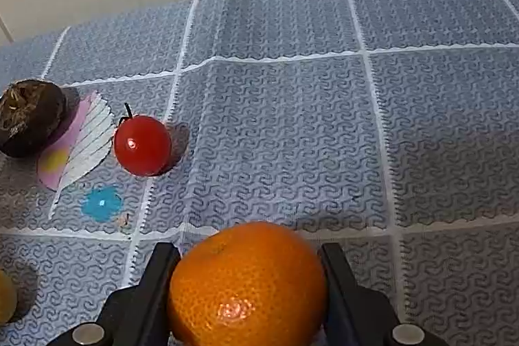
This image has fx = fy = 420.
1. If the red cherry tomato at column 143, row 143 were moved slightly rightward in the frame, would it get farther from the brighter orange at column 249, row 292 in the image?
no
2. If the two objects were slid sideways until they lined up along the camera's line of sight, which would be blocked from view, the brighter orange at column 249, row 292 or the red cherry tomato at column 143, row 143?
the red cherry tomato
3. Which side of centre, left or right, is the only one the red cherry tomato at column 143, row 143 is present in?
left
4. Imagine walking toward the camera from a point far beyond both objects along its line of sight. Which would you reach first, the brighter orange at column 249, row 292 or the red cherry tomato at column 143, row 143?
the red cherry tomato
